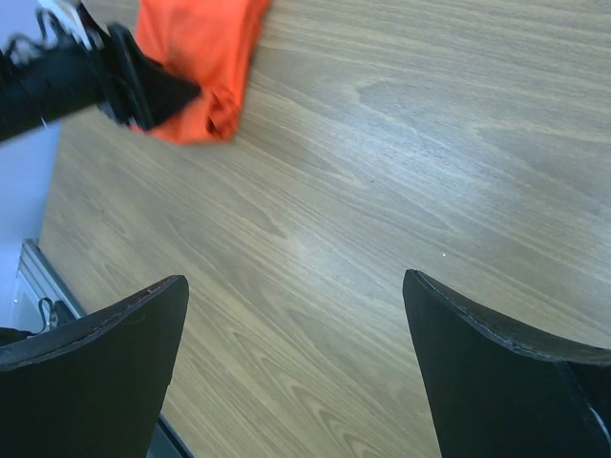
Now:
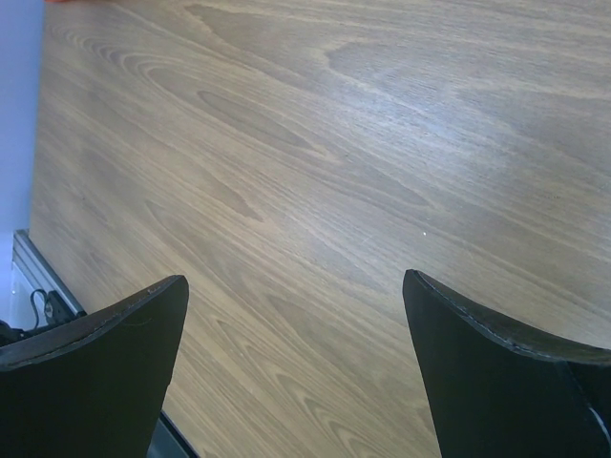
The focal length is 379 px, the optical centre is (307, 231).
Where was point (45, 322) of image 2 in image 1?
[49, 329]
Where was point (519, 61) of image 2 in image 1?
[534, 107]
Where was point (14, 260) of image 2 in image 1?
[20, 268]
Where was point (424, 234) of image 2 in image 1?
[444, 255]
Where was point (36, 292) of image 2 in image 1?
[43, 301]
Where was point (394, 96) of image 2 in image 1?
[420, 131]
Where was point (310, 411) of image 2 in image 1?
[325, 423]
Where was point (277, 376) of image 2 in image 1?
[292, 388]
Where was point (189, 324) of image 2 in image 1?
[203, 335]
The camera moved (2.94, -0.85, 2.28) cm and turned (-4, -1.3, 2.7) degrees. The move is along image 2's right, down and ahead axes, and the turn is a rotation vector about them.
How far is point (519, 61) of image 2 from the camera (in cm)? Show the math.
Match in image 1: (534, 107)
Lens distortion: small
Corrected for the turn = (534, 107) rotated by (4, 1.3, -2.7) degrees = (545, 64)
Shift in x = 545 − 519 = 26 px
Pixels from centre = 545 − 307 = 238 px
Depth = (focal length × move right − pixels from centre × move ahead) / shift = (379 × 2.94 − 238 × 2.28) / 26 = (1114.26 − 542.64) / 26 = 571.62 / 26 = 22.0 cm
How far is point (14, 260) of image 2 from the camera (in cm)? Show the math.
Match in image 1: (20, 268)
Lens distortion: small
Corrected for the turn = (20, 268) rotated by (4, 1.3, -2.7) degrees = (36, 254)
Shift in x = 36 − 14 = 22 px
Pixels from centre = 36 − 307 = -271 px
Depth = (focal length × move right − pixels from centre × move ahead) / shift = (379 × 2.94 − (-271) × 2.28) / 22 = (1114.26 − (-617.88)) / 22 = 1732.14 / 22 = 78.7 cm
